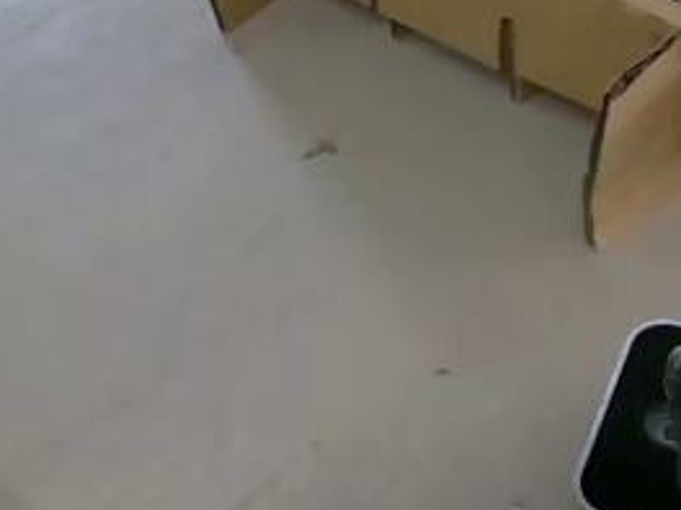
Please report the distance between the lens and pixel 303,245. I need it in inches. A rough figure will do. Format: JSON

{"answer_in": 10}

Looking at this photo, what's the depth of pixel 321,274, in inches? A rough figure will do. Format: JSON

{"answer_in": 9}

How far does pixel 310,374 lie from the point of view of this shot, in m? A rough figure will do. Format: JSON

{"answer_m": 0.22}

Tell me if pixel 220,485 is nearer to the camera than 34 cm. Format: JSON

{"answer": true}

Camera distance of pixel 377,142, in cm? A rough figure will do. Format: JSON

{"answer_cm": 27}

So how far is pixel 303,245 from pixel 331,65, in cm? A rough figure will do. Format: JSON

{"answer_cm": 7}

